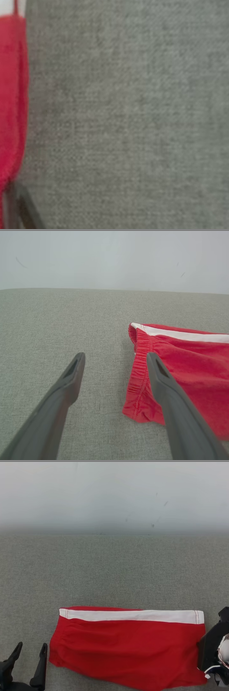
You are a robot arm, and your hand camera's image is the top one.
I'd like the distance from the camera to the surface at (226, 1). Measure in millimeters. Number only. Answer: 109
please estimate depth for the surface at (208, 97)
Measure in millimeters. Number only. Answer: 105
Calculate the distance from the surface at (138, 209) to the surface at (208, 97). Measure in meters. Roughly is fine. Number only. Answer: 0.03
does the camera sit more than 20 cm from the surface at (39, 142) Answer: Nope.
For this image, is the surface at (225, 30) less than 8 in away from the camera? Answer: Yep.
